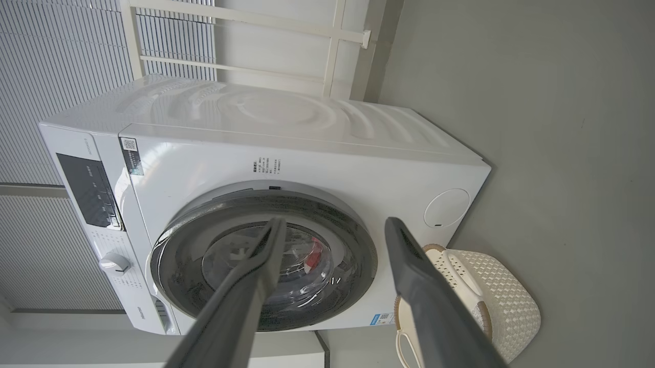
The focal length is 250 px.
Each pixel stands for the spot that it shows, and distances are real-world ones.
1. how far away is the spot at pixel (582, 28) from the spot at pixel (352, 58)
105.2 cm
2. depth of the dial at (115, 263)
52.0 cm
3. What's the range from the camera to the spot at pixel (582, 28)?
38.6 cm
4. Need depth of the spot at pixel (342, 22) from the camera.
115.8 cm
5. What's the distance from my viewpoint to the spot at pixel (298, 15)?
113.2 cm
